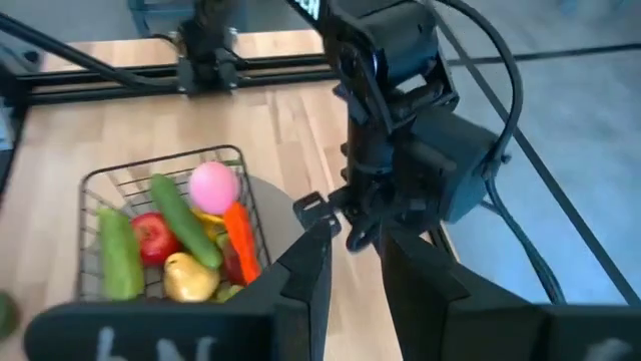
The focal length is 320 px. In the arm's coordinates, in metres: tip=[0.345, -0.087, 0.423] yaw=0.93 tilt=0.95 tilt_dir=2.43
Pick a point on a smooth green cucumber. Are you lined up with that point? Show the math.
Smooth green cucumber: pixel (185, 226)
Going straight down, the gripper lands at: (299, 355)
Error right in the image: about -0.173 m
Error up in the image: about 0.154 m
Image right, in the arm's axes = (cos(yaw), sin(yaw)) = (cos(0.93), sin(0.93)) = (0.598, 0.802)
Image up, in the arm's axes = (-sin(yaw), cos(yaw)) = (-0.802, 0.598)
Move = error right * image right + error up * image up = -0.173 * (0.598, 0.802) + 0.154 * (-0.802, 0.598) = (-0.227, -0.047) m
Target = tip + move = (0.345, -0.087) + (-0.227, -0.047) = (0.118, -0.134) m
Distance to move = sqrt((-0.227)^2 + (-0.047)^2) = 0.232 m
Lined up (within 0.02 m)? 0.232 >= 0.02, so no
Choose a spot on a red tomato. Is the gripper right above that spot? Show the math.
Red tomato: pixel (156, 239)
Going straight down, the gripper lands at: (299, 355)
Error right in the image: about -0.217 m
Error up in the image: about 0.142 m
Image right, in the arm's axes = (cos(yaw), sin(yaw)) = (cos(0.93), sin(0.93)) = (0.598, 0.802)
Image up, in the arm's axes = (-sin(yaw), cos(yaw)) = (-0.802, 0.598)
Move = error right * image right + error up * image up = -0.217 * (0.598, 0.802) + 0.142 * (-0.802, 0.598) = (-0.244, -0.089) m
Target = tip + move = (0.345, -0.087) + (-0.244, -0.089) = (0.101, -0.176) m
Distance to move = sqrt((-0.244)^2 + (-0.089)^2) = 0.260 m
Lined up (within 0.02 m)? 0.260 >= 0.02, so no
